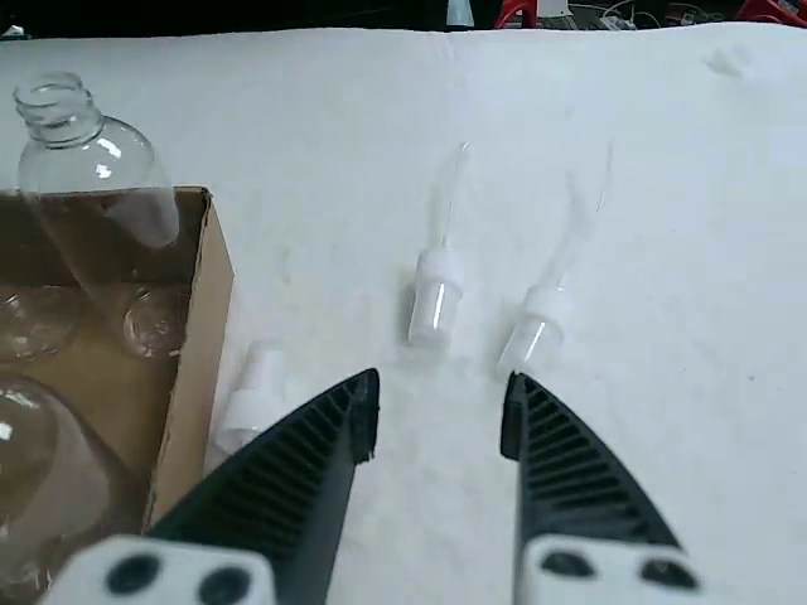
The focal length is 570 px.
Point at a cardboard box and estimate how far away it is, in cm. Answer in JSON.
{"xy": [146, 406], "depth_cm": 22.8}
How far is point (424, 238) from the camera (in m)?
0.286
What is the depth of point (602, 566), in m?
0.074
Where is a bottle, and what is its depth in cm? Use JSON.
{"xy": [93, 179], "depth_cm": 17.1}
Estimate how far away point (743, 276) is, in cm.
27.1
